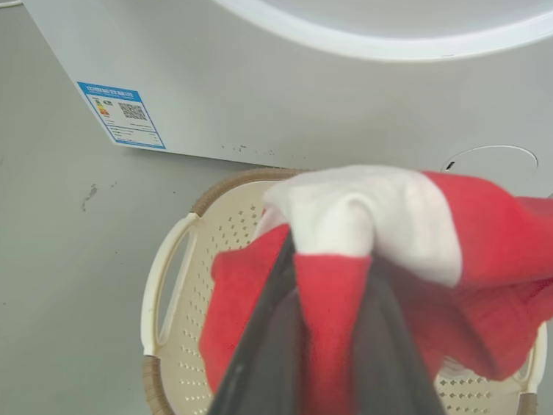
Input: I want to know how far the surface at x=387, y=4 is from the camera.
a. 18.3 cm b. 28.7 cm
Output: b.
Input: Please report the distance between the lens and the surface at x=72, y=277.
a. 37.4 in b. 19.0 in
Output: b.
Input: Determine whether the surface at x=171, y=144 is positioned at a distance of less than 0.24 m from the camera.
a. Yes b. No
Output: b.
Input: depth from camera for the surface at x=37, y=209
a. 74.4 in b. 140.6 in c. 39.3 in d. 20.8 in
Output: d.
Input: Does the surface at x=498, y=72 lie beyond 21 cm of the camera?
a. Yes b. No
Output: a.
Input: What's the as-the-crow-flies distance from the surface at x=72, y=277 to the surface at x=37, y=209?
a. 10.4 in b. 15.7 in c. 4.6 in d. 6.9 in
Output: c.
